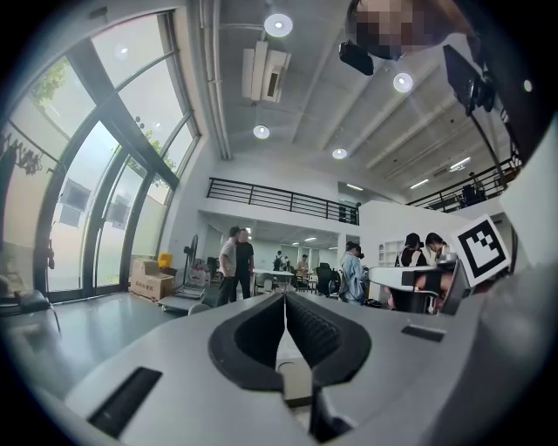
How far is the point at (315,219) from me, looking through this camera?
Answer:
~463.9 cm.
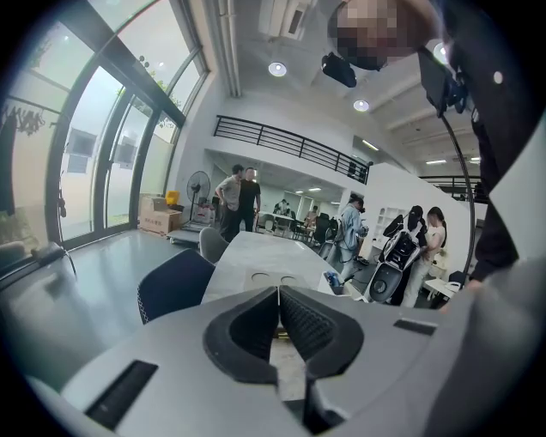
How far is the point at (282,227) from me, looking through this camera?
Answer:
~423.8 cm.
